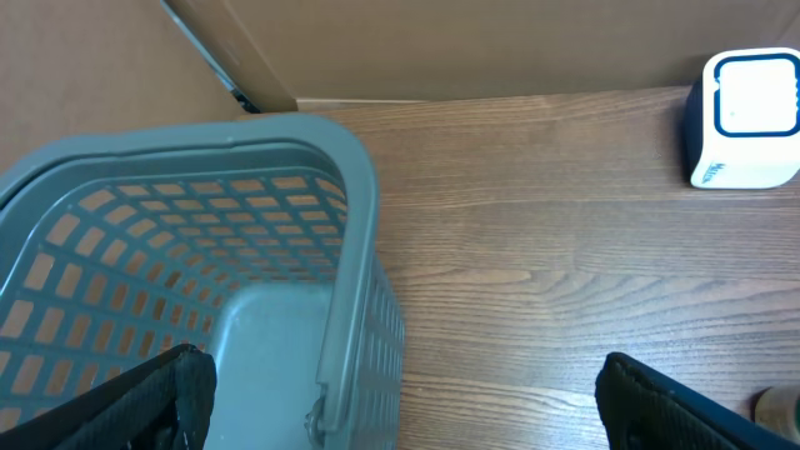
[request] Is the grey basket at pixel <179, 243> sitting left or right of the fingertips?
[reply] I'm going with left.
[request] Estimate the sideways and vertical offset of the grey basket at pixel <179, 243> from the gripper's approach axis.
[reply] Go 220 mm left and 120 mm down.
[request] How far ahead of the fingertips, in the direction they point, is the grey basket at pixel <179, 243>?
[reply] About 282 mm.
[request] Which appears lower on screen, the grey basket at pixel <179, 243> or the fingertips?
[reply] In the photo, the fingertips appear lower than the grey basket at pixel <179, 243>.
